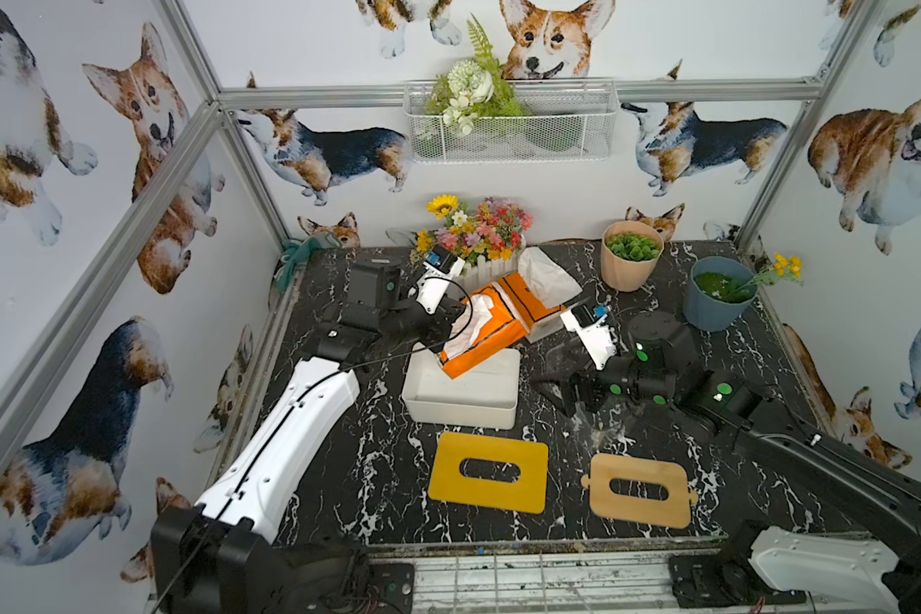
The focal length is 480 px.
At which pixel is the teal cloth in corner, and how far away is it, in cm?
(294, 251), 120.8 cm
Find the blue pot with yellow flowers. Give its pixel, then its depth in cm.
(717, 292), 104.9 cm
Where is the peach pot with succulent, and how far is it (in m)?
(629, 251), 1.039 m
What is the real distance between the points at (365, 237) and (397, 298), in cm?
68.8
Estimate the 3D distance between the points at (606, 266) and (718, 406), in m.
0.60
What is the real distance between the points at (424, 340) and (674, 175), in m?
0.76
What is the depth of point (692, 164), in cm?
111.3
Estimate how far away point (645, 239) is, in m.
1.06
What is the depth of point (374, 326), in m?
0.59
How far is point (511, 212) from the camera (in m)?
1.07
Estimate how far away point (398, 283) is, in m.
0.63
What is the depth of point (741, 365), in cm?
101.2
